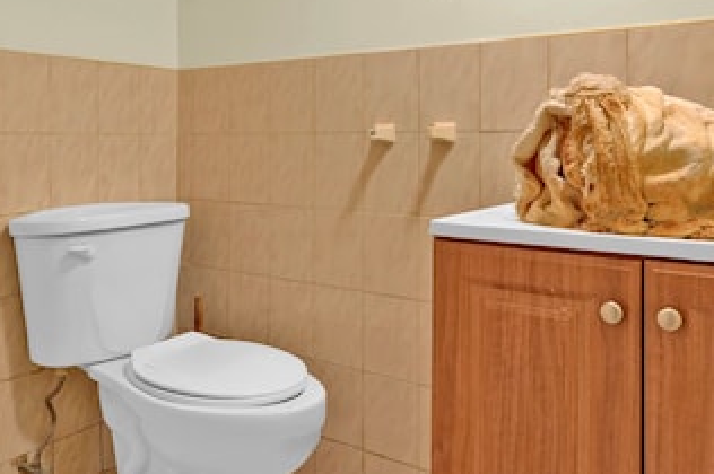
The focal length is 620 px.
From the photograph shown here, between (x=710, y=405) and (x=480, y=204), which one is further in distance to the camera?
(x=480, y=204)

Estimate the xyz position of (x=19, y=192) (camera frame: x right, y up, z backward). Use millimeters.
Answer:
(-877, 114, -1500)

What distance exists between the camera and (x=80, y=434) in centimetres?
173

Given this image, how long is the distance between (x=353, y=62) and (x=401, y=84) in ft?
0.50

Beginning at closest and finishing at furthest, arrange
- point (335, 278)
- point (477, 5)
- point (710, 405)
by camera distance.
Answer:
1. point (710, 405)
2. point (477, 5)
3. point (335, 278)

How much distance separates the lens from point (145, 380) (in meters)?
1.38

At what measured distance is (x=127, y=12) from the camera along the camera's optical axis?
1.73m

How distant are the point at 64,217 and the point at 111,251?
0.16 m

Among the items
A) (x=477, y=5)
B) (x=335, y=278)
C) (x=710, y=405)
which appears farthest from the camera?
(x=335, y=278)

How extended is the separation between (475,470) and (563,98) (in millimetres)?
596

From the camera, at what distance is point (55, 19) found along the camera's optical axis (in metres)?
1.54

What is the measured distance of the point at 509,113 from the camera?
1.41 m

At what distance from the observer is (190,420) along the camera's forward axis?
1.30 m

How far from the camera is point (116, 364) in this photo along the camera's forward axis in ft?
5.03

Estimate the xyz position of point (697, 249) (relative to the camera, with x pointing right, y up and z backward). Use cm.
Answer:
(44, -1, -88)

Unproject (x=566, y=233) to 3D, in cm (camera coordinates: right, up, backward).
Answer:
(30, 1, -95)

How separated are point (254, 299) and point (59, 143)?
706 millimetres

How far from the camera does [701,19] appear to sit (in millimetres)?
1231

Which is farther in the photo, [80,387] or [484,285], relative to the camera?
[80,387]

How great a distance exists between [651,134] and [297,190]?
0.97 meters

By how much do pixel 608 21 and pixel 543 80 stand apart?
0.17 metres

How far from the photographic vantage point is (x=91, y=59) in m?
1.64
